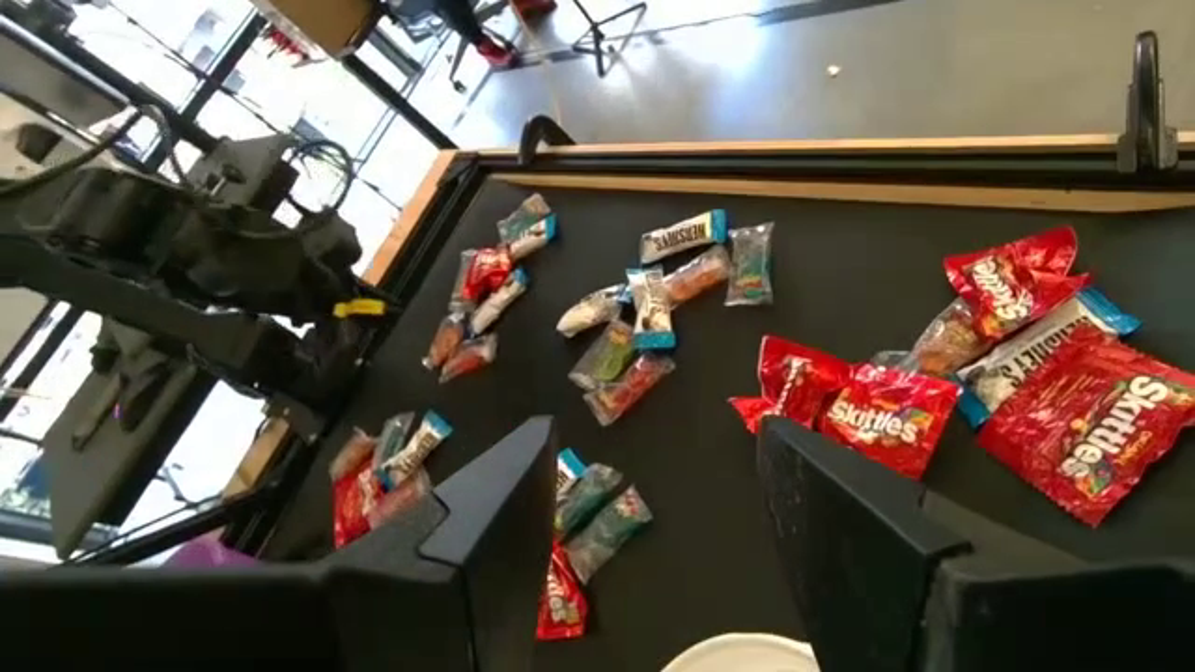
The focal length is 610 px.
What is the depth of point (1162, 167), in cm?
32.8
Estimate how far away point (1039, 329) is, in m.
0.329
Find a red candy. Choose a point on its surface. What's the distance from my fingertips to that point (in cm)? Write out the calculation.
Where the fingertips would meet: pixel (667, 438), depth ~ 10.9 cm
Red candy: pixel (1096, 411), depth ~ 29.3 cm
Ahead = object depth - fingertip depth = 29.3 - 10.9 = 18.4 cm
Right of the fingertips ~ 22.9 cm
Down from the fingertips ~ 1.9 cm
Total distance = sqrt(ahead**2 + right**2 + down**2) = sqrt(18.4**2 + 22.9**2 + 1.9**2) = 29.4 cm
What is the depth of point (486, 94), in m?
3.206
